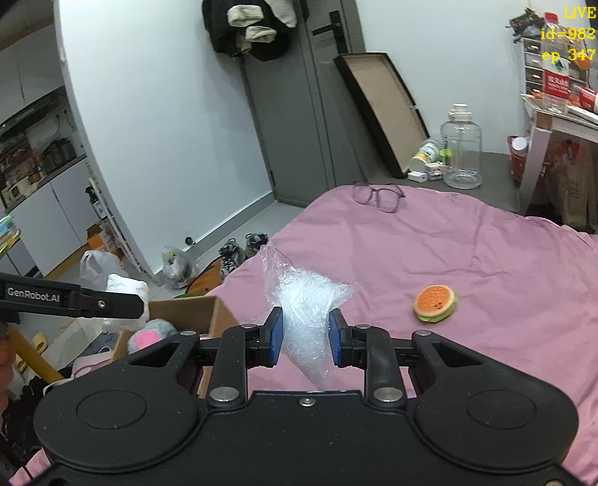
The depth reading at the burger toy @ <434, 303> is 13.7 inches.
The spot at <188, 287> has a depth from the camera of 50.0 inches.
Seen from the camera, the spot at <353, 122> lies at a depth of 29.2 inches.
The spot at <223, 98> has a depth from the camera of 52.8 inches.
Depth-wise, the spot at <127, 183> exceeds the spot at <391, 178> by 11.3 inches.
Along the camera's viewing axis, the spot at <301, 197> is 66.9 inches out.
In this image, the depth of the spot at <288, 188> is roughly 67.8 inches.
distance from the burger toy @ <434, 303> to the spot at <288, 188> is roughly 57.9 inches
